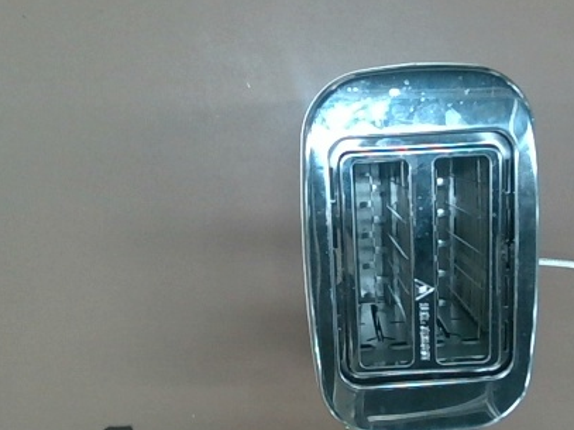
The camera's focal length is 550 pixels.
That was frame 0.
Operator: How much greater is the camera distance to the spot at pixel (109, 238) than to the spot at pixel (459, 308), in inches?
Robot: 4.7 inches.
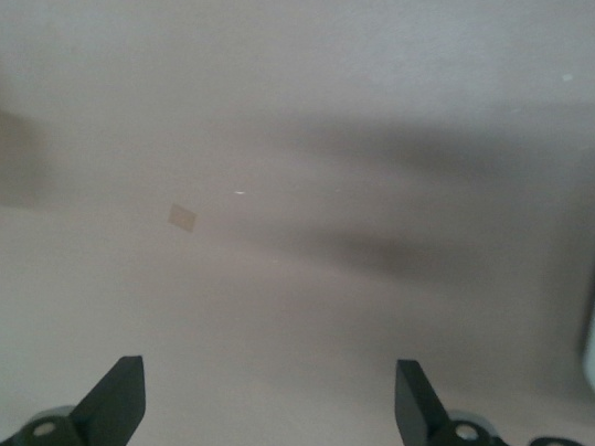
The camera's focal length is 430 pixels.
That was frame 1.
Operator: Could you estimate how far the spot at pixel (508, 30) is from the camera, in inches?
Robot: 12.6 inches.
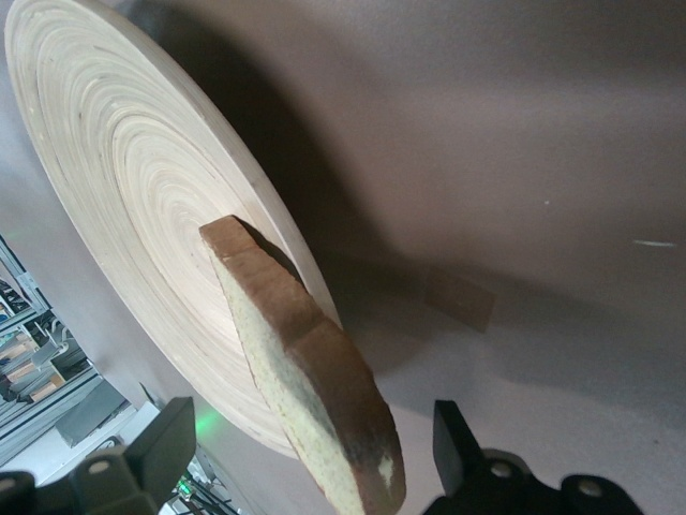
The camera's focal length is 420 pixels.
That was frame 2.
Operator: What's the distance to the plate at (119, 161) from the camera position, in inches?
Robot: 11.4 inches, roughly.
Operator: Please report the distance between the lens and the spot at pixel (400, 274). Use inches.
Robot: I'd estimate 7.3 inches.
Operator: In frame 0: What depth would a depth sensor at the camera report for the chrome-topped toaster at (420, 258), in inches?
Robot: I'd estimate 13.8 inches.
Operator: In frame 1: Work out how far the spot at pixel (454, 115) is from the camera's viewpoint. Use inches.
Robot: It's roughly 13.7 inches from the lens.
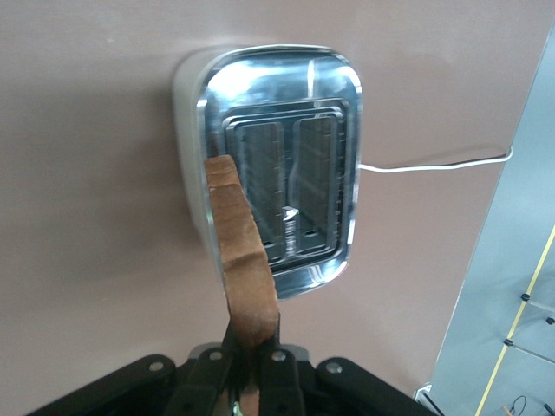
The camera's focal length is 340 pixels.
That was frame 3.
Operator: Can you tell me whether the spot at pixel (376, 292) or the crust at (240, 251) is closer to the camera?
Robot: Closer: the crust at (240, 251)
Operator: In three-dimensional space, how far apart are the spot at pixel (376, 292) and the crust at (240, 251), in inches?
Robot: It comes to 24.6 inches.
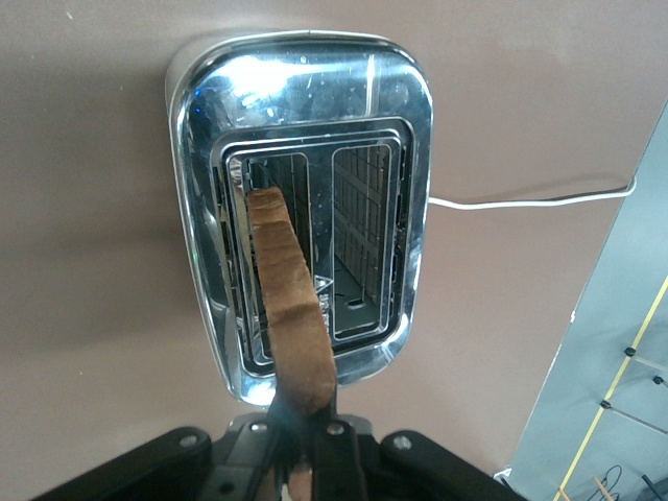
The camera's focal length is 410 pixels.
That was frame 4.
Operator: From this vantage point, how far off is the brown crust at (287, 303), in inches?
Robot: 5.9 inches or so.
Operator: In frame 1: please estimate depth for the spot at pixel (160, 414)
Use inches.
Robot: Roughly 21.3 inches.
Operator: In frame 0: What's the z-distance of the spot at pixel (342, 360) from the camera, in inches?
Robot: I'd say 14.4 inches.
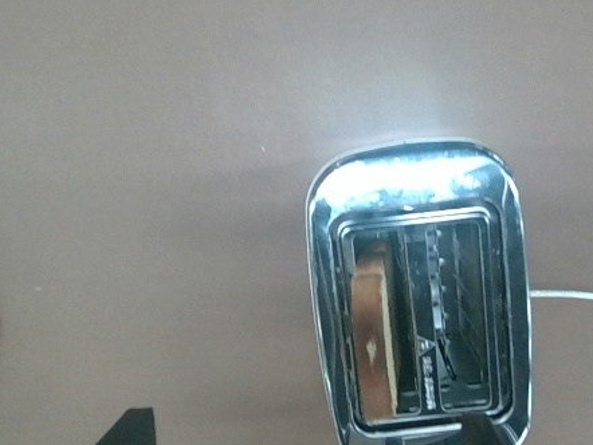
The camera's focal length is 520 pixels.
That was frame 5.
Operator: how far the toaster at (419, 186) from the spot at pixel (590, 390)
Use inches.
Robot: It comes to 14.5 inches.
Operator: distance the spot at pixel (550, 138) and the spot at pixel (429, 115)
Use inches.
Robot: It's about 5.0 inches.
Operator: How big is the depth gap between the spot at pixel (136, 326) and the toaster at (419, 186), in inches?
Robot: That's about 9.3 inches.
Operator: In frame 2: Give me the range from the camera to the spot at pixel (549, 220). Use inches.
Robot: Roughly 5.1 inches from the viewpoint.
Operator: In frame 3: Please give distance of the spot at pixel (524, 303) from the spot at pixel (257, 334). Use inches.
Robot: I'd say 123.9 inches.
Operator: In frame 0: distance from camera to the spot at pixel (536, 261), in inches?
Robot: Estimated at 13.7 inches.
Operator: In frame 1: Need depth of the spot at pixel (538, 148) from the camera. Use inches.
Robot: The depth is 13.3 inches.
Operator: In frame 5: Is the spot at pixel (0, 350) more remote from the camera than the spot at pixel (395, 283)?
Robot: Yes.
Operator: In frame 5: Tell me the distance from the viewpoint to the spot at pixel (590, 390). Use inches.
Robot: Around 21.1 inches.
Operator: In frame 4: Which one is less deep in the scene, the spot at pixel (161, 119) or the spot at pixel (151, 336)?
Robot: The spot at pixel (161, 119), I think.
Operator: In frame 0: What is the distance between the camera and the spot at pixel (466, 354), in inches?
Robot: Estimated at 14.5 inches.
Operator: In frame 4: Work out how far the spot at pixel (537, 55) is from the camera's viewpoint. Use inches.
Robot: 18.3 inches from the camera.
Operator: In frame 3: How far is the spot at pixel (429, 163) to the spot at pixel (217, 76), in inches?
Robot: ~19.4 inches
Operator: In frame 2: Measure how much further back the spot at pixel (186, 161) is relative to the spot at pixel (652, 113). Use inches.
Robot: Roughly 5.2 inches.
